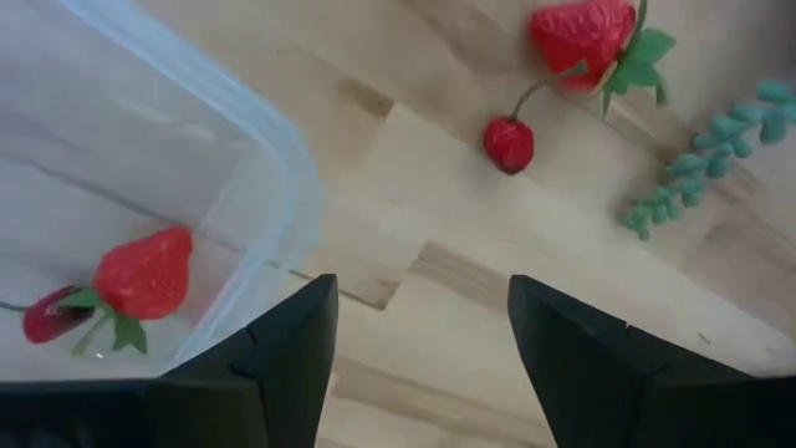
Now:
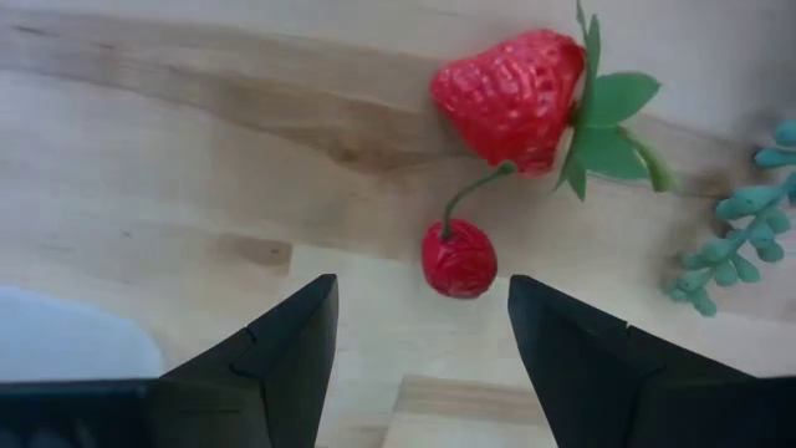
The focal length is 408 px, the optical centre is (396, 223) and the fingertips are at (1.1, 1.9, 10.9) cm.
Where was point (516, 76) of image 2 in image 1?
[603, 14]
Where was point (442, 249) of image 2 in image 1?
[507, 127]
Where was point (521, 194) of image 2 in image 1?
[555, 119]
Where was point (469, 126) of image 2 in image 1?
[558, 41]
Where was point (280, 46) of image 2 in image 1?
out of view
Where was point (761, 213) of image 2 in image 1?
[691, 173]
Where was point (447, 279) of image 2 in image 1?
[504, 149]
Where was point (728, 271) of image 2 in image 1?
[662, 211]
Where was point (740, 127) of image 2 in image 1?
[700, 107]
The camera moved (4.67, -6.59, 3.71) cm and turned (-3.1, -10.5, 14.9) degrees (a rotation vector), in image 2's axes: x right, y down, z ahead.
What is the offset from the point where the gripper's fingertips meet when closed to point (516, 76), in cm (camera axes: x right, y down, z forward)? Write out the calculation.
In image 1: (603, 14)
Lens distortion: small
Without the rotation = (603, 14) rotated by (3.1, 10.5, -14.9) degrees = (640, -104)
Shift in y = -104 − 76 = -180 px
Pixels from centre = -104 − 223 = -327 px
Depth = (focal length × move down − pixels from centre × move ahead) / shift = (408 × (-6.59) − (-327) × 3.71) / (-180) = (-2688.72 − (-1213.17)) / (-180) = -1475.55 / (-180) = 8.2 cm
Right of the camera = (x − centre x) × depth / focal length = (516 − 396) × 8.2 / 408 = 2.4 cm
Down from the camera = (y − centre y) × depth / focal length = (76 − 223) × 8.2 / 408 = -3.0 cm
Offset = (right, down, depth) − fingertips = (2.4, -3.0, 8.2) − (1.1, 1.9, 10.9) = (1.3, -4.9, -2.7) cm
Between the fingers? no
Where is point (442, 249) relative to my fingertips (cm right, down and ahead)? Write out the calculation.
In image 1: (507, 127)
Lens distortion: small
Without the rotation = (507, 127) rotated by (3.1, 10.5, -14.9) degrees = (559, 59)
Shift in y = 59 − 249 = -190 px
Pixels from centre = 59 − 223 = -164 px
Depth = (focal length × move down − pixels from centre × move ahead) / shift = (408 × (-6.59) − (-164) × 3.71) / (-190) = (-2688.72 − (-608.44)) / (-190) = -2080.28 / (-190) = 10.9 cm
Right of the camera = (x − centre x) × depth / focal length = (442 − 396) × 10.9 / 408 = 1.2 cm
Down from the camera = (y − centre y) × depth / focal length = (249 − 223) × 10.9 / 408 = 0.7 cm
Offset = (right, down, depth) − fingertips = (1.2, 0.7, 10.9) − (1.1, 1.9, 10.9) = (0.1, -1.2, 0.0) cm
Between the fingers? maybe
